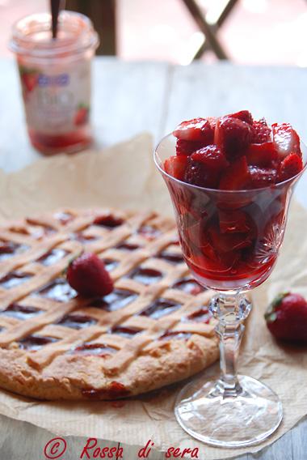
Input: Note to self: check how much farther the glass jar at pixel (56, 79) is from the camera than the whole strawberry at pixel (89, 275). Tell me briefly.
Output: Just about 167 millimeters.
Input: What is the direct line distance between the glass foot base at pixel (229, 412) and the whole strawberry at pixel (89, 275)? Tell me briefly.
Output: That's roughly 135 millimeters.
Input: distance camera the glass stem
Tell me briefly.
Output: The glass stem sits about 687 millimeters away.
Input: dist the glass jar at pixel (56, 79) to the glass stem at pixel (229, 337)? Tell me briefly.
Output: My estimate is 327 millimeters.
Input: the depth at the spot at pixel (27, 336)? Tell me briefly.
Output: The camera is 738 millimeters from the spot at pixel (27, 336).
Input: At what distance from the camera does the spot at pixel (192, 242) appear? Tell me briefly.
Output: Estimated at 645 millimeters.
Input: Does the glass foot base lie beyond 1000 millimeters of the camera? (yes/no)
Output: No
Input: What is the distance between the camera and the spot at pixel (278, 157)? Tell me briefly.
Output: The camera is 627 millimeters from the spot at pixel (278, 157).
